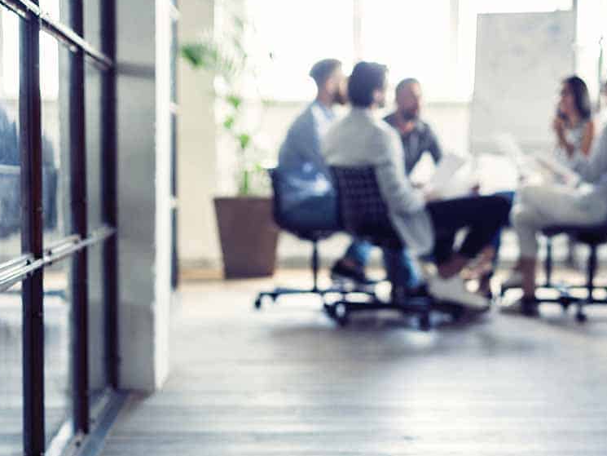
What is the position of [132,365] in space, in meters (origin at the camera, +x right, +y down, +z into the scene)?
(-0.59, 0.47, 3.46)

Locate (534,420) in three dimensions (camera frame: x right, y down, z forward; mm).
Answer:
(700, 582, 3069)

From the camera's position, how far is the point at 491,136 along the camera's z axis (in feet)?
16.7

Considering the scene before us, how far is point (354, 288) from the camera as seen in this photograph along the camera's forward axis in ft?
18.7

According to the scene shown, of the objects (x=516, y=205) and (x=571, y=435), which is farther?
(x=516, y=205)

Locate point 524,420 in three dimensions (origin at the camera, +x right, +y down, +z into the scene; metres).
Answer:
(0.67, 0.58, 3.07)

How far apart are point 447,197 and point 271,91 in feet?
9.49

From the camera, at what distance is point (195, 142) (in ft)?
22.7

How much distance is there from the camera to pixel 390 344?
172 inches

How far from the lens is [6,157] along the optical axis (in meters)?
2.04

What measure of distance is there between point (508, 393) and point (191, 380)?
43.8 inches

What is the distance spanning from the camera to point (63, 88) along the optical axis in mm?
2578

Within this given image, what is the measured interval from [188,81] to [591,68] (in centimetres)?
264

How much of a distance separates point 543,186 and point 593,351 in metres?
1.13

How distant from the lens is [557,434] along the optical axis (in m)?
2.91

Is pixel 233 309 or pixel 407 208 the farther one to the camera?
pixel 233 309

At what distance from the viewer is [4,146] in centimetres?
202

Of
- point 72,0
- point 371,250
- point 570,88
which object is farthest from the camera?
point 371,250

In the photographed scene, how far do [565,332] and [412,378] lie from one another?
130 cm

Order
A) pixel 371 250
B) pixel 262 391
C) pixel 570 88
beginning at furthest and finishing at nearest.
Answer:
pixel 371 250 → pixel 570 88 → pixel 262 391

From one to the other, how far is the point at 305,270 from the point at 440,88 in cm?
173

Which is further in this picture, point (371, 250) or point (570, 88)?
point (371, 250)

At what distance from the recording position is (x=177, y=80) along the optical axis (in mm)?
6635
